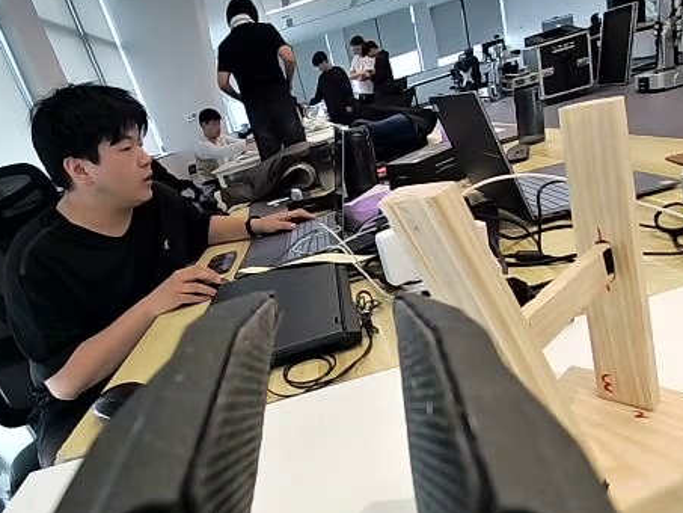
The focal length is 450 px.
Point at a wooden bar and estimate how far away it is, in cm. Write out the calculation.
Location: (596, 125)
Edge pixels: (591, 102), (627, 405)
Size in pixels = sqrt((627 - 591)^2 + (405 - 102)^2) = 305 px
Physical size: about 20.7 cm
Depth = focal length * physical size / size in pixels = 450 * 20.7 / 305 = 30.5 cm
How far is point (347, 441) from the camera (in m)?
0.414
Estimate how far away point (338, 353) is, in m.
0.576
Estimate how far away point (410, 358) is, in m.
0.084
